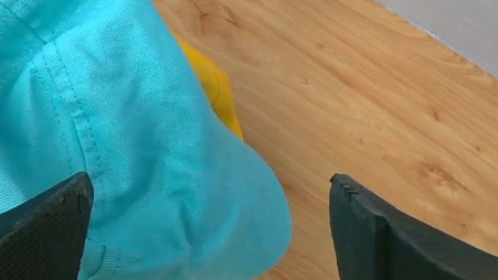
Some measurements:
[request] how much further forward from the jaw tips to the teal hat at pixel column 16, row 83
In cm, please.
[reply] ~4.1 cm
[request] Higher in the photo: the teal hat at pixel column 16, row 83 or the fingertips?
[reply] the teal hat at pixel column 16, row 83
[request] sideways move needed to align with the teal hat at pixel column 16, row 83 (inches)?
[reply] 2.9 in to the left
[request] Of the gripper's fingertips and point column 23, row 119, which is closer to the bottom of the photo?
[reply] the gripper's fingertips
